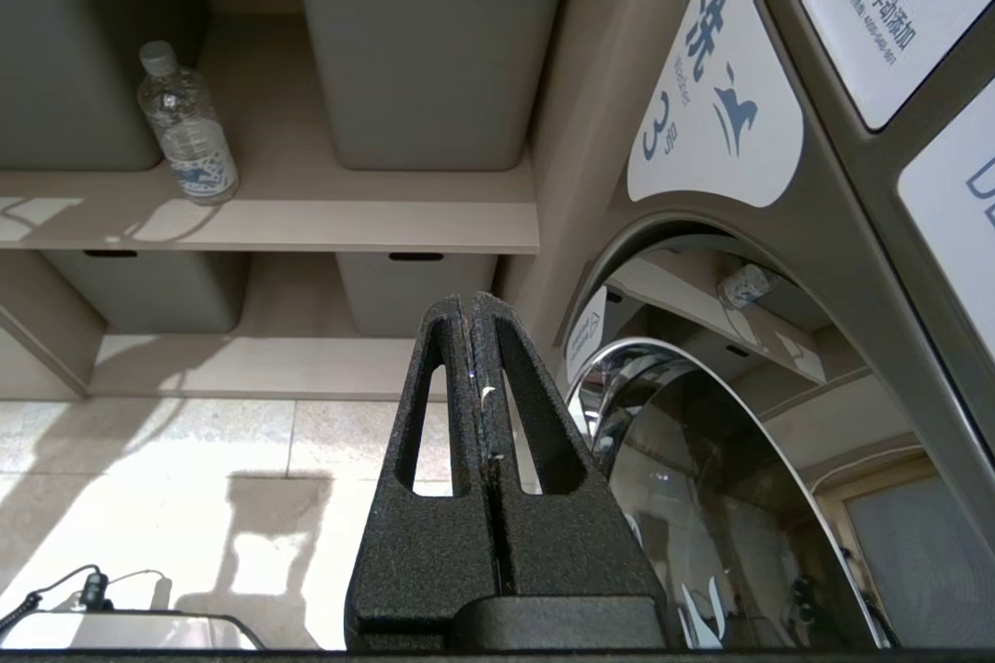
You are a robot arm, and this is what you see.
With x increasing rightward, is the step dx from the washing machine at (782, 380) to the image centre positive?
Answer: No.
Suppose another picture is butted against this photo's right edge. Is the bottle at (172, 90) nearer that shared border than the opposite edge?
Answer: No.
Would you need to subtract from the washing machine at (782, 380)'s x-coordinate to reach the centre's x?
Answer: Yes.
